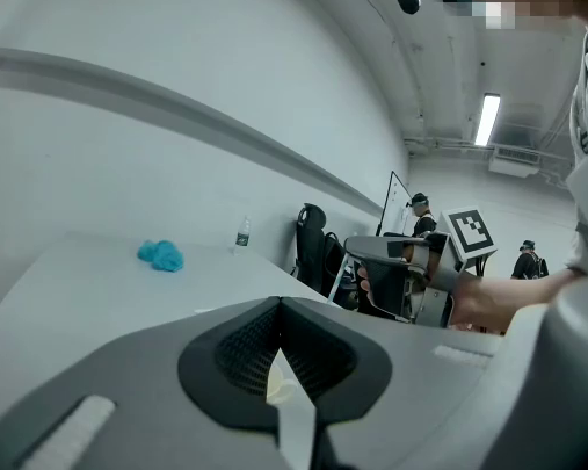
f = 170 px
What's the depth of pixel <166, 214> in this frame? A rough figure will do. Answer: Approximately 33 inches
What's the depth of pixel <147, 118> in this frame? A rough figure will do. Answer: Approximately 24 inches
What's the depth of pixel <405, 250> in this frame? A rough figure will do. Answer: Approximately 8 inches
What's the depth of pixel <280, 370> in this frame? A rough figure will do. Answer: Approximately 13 inches
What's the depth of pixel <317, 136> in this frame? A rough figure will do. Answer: Approximately 51 inches
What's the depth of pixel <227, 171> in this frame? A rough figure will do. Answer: Approximately 40 inches
